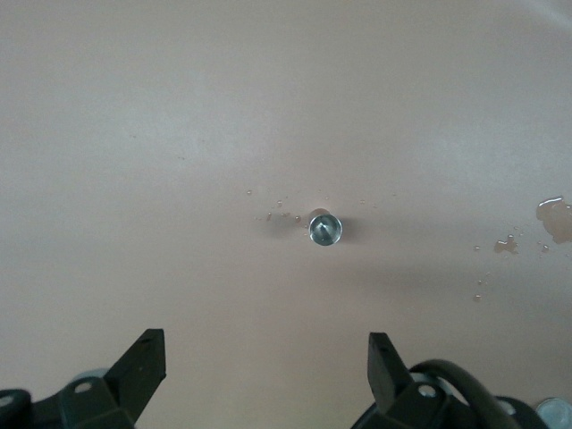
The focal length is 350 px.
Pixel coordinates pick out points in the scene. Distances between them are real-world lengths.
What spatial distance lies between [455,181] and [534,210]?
15.1 cm

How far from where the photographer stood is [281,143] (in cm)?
60.4

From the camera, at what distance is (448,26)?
1.874 ft

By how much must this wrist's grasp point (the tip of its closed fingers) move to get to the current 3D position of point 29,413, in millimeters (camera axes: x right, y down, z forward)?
(-65, -6, -64)

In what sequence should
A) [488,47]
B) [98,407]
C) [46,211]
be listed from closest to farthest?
[98,407]
[488,47]
[46,211]

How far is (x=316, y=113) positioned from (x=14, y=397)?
1.845ft

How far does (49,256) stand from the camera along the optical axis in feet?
2.11

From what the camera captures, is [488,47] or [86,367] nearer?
[488,47]

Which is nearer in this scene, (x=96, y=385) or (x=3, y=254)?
(x=96, y=385)

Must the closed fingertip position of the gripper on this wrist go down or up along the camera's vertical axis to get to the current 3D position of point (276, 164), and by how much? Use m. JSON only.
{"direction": "up", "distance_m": 0.158}

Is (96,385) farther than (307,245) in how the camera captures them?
No

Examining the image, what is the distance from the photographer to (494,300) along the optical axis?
63.1 cm

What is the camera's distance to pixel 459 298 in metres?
0.63

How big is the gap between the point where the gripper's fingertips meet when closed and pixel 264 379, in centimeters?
55.8

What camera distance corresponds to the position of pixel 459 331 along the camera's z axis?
0.64 meters

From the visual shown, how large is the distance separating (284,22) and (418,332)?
60.0cm

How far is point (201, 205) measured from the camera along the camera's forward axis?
2.042ft

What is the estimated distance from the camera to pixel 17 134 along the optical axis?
61.5cm

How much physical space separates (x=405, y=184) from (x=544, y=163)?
24.3cm

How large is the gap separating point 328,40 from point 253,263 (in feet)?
1.33

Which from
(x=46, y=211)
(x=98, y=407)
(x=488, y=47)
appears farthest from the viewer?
(x=46, y=211)

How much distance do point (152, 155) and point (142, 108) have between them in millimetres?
82

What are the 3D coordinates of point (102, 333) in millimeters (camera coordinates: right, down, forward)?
(-358, 222, 660)

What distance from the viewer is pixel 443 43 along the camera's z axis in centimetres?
57.5

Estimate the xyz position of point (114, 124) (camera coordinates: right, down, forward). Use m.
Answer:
(-0.307, -0.166, 0.608)

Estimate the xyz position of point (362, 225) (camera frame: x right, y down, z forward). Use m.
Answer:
(0.132, 0.013, 0.619)

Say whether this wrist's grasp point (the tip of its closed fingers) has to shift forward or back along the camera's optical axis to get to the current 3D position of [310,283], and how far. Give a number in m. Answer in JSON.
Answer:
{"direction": "forward", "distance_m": 0.471}
